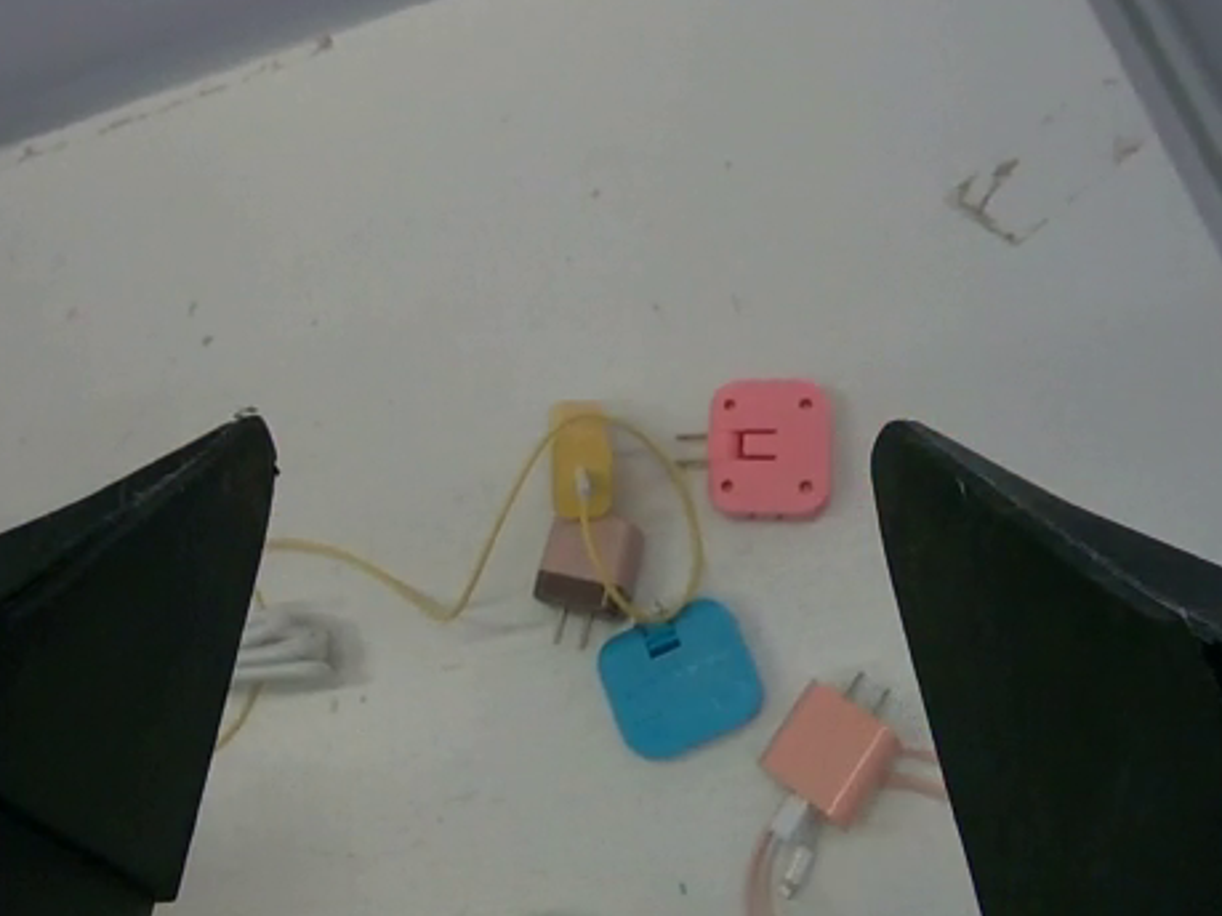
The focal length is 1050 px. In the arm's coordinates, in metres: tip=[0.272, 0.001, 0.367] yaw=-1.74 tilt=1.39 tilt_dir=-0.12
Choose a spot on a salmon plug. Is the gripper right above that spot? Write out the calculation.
Salmon plug: pixel (837, 749)
Going straight down, the gripper lands at: (801, 736)
Offset right in the image ~ 0.013 m
Offset up in the image ~ -0.006 m
Image right, in the arm's axes = (cos(yaw), sin(yaw)) = (cos(-1.74), sin(-1.74)) = (-0.168, -0.986)
Image up, in the arm's axes = (-sin(yaw), cos(yaw)) = (0.986, -0.168)
Move = offset right * image right + offset up * image up = 0.013 * (-0.168, -0.986) + (-0.006) * (0.986, -0.168) = (-0.008, -0.012) m
New position = tip + move = (0.272, 0.001) + (-0.008, -0.012) = (0.264, -0.011) m
Distance to move = sqrt((-0.008)**2 + (-0.012)**2) = 0.014 m
Lined up (within 0.02 m)? 0.014 < 0.02, so yes
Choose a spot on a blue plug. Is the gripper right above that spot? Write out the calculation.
Blue plug: pixel (680, 680)
Going straight down, the gripper lands at: (801, 736)
Offset right in the image ~ -0.051 m
Offset up in the image ~ 0.027 m
Image right, in the arm's axes = (cos(yaw), sin(yaw)) = (cos(-1.74), sin(-1.74)) = (-0.168, -0.986)
Image up, in the arm's axes = (-sin(yaw), cos(yaw)) = (0.986, -0.168)
Move = offset right * image right + offset up * image up = -0.051 * (-0.168, -0.986) + 0.027 * (0.986, -0.168) = (0.035, 0.046) m
New position = tip + move = (0.272, 0.001) + (0.035, 0.046) = (0.307, 0.047) m
Distance to move = sqrt(0.035**2 + 0.046**2) = 0.058 m
Lined up (within 0.02 m)? 0.058 >= 0.02, so no
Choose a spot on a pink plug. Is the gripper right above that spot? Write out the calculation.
Pink plug: pixel (776, 448)
Going straight down, the gripper lands at: (801, 736)
Offset right in the image ~ 0.001 m
Offset up in the image ~ 0.127 m
Image right, in the arm's axes = (cos(yaw), sin(yaw)) = (cos(-1.74), sin(-1.74)) = (-0.168, -0.986)
Image up, in the arm's axes = (-sin(yaw), cos(yaw)) = (0.986, -0.168)
Move = offset right * image right + offset up * image up = 0.001 * (-0.168, -0.986) + 0.127 * (0.986, -0.168) = (0.125, -0.022) m
New position = tip + move = (0.272, 0.001) + (0.125, -0.022) = (0.397, -0.021) m
Distance to move = sqrt(0.125**2 + (-0.022)**2) = 0.127 m
Lined up (within 0.02 m)? 0.127 >= 0.02, so no
